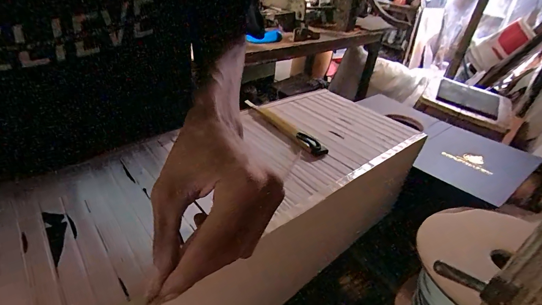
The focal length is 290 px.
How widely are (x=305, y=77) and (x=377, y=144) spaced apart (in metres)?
1.815

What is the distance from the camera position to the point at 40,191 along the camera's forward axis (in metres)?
0.264

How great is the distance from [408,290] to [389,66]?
6.570ft

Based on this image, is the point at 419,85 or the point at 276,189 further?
the point at 419,85

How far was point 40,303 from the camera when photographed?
182 mm

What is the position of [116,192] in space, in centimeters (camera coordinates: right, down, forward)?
(-14.6, 3.8, 27.1)

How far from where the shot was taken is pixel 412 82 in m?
2.129

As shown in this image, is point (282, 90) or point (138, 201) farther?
point (282, 90)

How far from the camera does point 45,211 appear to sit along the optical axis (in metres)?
0.244

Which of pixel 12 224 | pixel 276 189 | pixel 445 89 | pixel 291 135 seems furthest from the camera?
pixel 445 89

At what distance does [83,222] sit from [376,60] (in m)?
2.154

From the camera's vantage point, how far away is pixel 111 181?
282 mm

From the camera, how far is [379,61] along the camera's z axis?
2083 mm

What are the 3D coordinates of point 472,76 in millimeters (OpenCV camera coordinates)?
(1401, -530, 1997)

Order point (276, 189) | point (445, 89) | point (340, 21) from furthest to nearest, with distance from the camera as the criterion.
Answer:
point (340, 21), point (445, 89), point (276, 189)

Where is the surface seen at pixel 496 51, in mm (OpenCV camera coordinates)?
(1429, -638, 1820)

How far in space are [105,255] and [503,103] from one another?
130.6 centimetres

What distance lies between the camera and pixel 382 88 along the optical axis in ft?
6.589

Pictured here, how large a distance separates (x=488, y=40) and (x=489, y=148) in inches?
82.66

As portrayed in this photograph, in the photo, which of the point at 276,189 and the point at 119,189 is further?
the point at 119,189

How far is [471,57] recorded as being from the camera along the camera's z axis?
214.5cm

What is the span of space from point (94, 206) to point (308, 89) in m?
1.825

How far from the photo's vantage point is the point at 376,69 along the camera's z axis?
6.806 ft
